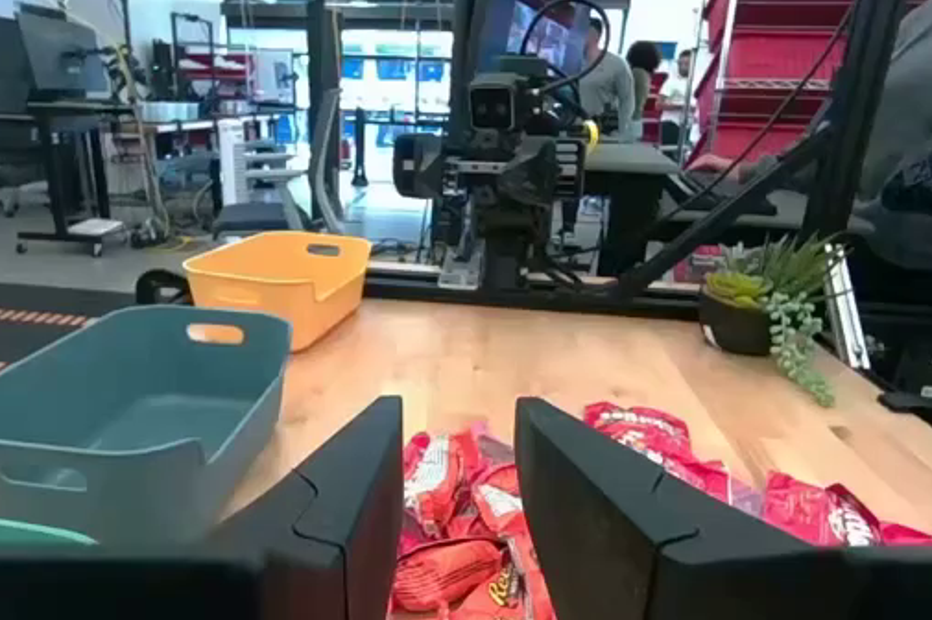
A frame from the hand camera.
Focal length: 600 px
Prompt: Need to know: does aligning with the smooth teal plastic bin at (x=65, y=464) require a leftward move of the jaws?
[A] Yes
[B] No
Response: [A]

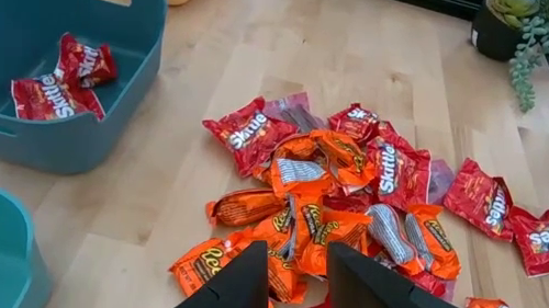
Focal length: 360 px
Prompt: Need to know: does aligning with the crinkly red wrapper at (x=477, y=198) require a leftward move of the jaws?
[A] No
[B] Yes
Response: [A]

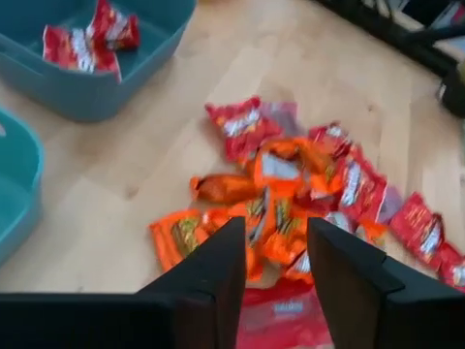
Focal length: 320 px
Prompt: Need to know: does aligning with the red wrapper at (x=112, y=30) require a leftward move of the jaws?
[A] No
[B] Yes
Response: [B]

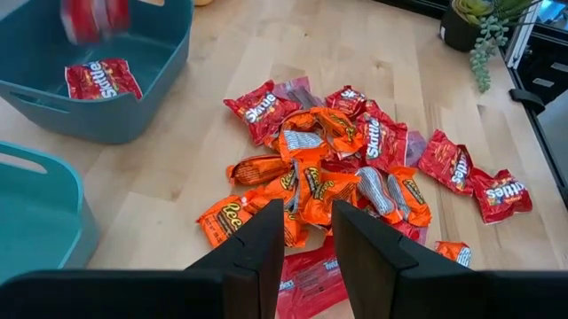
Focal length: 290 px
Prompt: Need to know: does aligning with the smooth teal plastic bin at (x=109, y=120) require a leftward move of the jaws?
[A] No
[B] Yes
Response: [B]

